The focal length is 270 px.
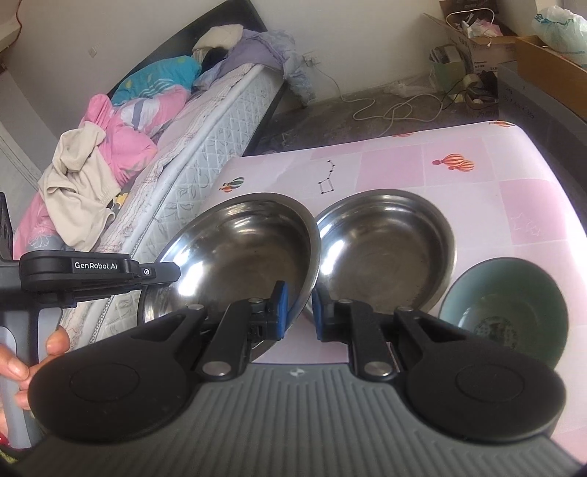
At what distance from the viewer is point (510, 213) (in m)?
0.252

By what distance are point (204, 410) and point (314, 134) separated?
1528 mm

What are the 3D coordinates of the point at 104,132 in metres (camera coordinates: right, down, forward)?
(-0.687, -0.330, 0.765)

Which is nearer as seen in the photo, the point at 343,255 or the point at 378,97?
the point at 343,255

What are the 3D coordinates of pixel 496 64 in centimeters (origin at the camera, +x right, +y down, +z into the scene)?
(92.0, -74.3, 85.3)

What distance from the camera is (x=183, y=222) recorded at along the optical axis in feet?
2.580

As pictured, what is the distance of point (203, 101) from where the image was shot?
3.330 feet

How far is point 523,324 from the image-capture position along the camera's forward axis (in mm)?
171

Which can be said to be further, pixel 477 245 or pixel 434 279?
pixel 477 245

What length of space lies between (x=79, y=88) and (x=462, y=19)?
3138 mm

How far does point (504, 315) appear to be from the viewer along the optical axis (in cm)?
18.4

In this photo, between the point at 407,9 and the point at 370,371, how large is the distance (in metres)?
1.689

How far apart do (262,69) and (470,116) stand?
3.343 feet

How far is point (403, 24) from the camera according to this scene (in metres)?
1.152

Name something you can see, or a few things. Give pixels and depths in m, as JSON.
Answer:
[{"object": "green bowl", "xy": [506, 308], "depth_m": 0.182}, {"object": "pink balloon-print table", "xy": [477, 206], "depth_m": 0.281}]

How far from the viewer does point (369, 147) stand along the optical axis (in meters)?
0.441

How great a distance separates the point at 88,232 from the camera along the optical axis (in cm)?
70.0

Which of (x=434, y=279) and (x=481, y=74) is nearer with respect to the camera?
(x=434, y=279)
